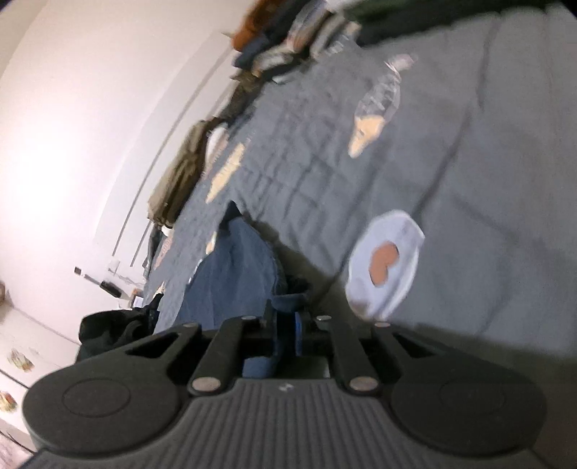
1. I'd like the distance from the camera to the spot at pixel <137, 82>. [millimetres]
1367 millimetres
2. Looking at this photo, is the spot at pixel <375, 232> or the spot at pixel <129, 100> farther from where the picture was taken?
the spot at pixel <129, 100>
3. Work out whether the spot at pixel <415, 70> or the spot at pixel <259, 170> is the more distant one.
the spot at pixel <259, 170>
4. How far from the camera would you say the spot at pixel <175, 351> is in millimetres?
69 millimetres
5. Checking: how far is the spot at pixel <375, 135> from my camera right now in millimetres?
217 millimetres
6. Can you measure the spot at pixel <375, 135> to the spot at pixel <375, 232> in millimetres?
101 millimetres
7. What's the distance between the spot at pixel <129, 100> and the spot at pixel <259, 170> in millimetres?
1589 millimetres
